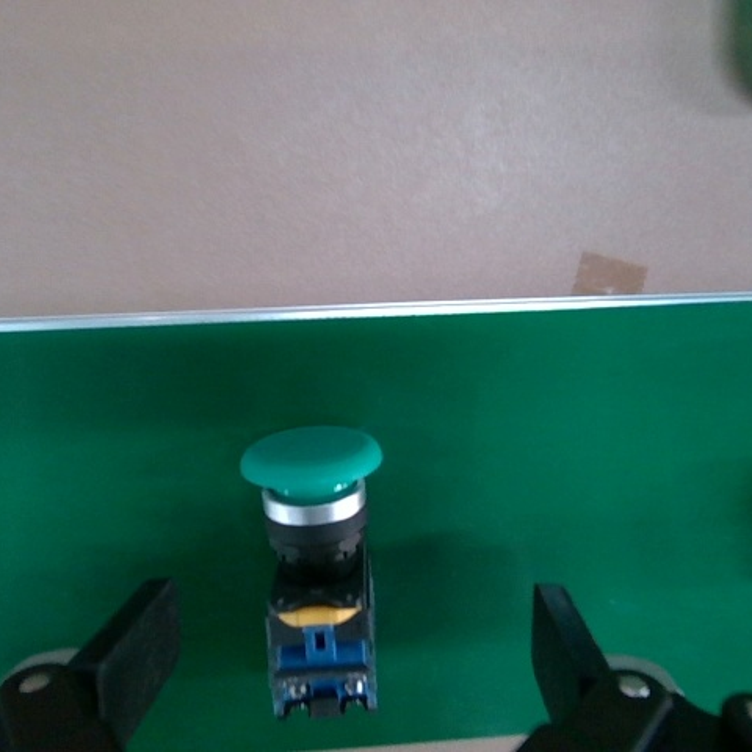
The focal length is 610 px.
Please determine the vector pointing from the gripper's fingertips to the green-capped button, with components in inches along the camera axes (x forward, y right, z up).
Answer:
(0.2, -0.5, 1.4)
